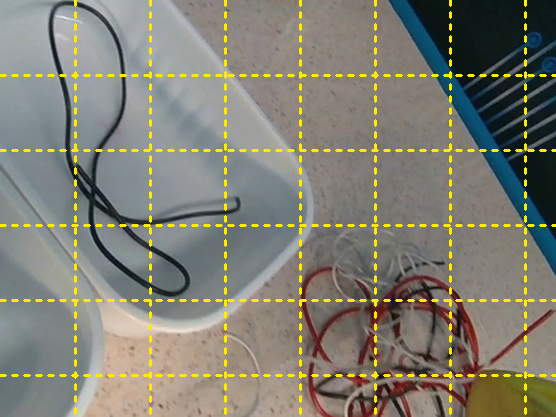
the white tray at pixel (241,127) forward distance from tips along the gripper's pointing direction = 25 centimetres
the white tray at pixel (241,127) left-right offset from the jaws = 1 centimetre right
